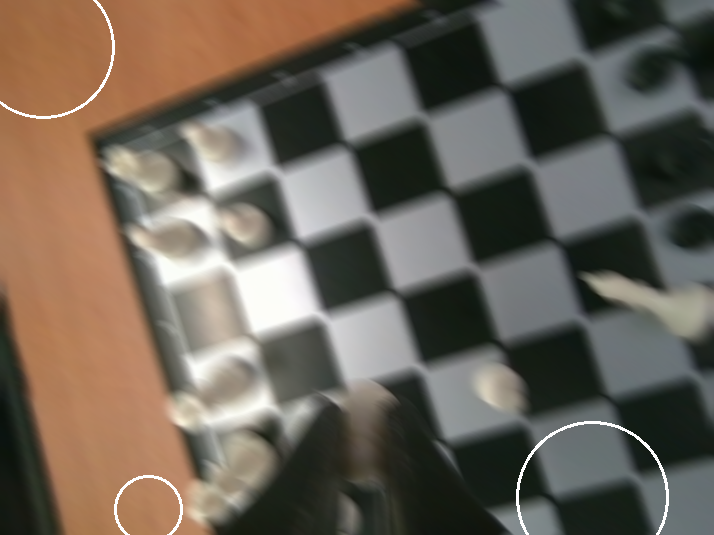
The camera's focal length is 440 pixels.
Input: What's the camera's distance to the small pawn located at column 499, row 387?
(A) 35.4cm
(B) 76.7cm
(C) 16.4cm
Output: C
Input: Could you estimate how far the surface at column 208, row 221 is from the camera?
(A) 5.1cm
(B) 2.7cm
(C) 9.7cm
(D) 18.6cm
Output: D
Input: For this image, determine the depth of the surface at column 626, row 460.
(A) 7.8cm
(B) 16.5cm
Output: B
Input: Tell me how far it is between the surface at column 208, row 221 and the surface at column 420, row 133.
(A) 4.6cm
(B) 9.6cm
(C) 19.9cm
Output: B
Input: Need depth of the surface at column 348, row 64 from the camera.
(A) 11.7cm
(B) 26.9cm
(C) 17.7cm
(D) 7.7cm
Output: C
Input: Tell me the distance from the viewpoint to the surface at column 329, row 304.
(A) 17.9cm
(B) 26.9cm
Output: A
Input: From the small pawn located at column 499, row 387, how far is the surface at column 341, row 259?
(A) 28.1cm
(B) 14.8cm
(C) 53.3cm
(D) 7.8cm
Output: D
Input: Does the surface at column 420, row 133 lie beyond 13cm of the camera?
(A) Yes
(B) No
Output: A
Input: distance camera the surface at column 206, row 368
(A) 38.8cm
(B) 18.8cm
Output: B
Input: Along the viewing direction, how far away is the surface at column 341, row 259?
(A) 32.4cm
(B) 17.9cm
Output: B
